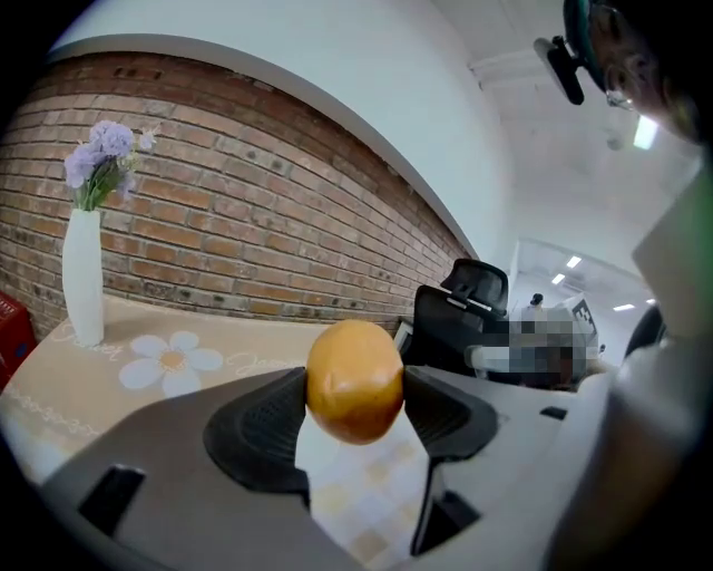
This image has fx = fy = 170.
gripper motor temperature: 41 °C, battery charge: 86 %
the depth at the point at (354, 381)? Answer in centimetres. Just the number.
7.7
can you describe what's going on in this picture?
a gripper is holding a smooth, rounded orange-yellow object over a table with a flowery cloth on it. a white vase of purple flowers stands on the left in front of a brick wall. on the right there's a black office chair, part of a person's face near the camera, and a bright room behind.
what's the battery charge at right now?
the battery charge is at 86 %.
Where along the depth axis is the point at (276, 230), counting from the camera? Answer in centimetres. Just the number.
51.2
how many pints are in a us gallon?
8 pints
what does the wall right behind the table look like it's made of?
reddish-brown bricks
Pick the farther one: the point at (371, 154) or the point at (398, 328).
point at (398, 328)
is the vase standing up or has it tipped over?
it's standing upright.
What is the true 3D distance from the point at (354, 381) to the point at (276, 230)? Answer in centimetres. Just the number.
55.9
